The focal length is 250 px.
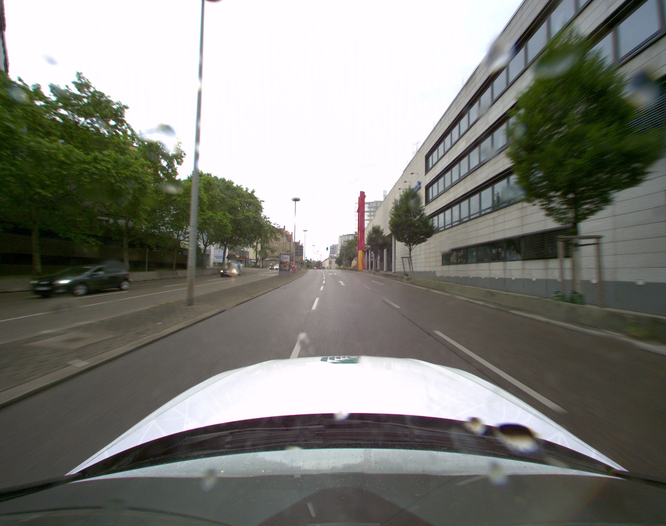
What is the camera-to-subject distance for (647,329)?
4609 mm

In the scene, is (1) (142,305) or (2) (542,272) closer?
(1) (142,305)

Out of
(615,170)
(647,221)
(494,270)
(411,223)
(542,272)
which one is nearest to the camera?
(615,170)

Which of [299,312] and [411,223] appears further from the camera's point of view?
[411,223]

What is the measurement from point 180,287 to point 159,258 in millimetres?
29780

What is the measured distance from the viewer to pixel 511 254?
1733cm

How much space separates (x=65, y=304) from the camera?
30.8ft

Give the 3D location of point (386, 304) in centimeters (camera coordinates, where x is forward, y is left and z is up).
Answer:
(921, -182, -157)

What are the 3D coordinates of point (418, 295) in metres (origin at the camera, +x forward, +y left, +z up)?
(11.86, -3.84, -1.61)

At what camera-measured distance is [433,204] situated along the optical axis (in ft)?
88.2

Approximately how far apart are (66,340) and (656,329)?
1062 cm

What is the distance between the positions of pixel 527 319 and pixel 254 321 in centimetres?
731

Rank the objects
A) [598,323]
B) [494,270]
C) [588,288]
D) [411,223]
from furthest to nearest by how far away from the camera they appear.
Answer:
[411,223]
[494,270]
[588,288]
[598,323]

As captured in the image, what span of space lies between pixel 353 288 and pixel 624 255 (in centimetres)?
1174

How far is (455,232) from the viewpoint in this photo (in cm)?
2205

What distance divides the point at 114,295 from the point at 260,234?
3538 cm

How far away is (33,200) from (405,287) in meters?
25.1

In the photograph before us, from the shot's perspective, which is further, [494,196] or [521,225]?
[494,196]

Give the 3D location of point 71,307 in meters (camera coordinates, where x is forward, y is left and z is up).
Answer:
(8.76, 9.36, -1.59)

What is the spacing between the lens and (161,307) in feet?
25.3

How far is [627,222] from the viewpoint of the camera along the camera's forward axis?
9157 millimetres

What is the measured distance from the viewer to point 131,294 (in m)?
12.3

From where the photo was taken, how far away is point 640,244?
875 centimetres
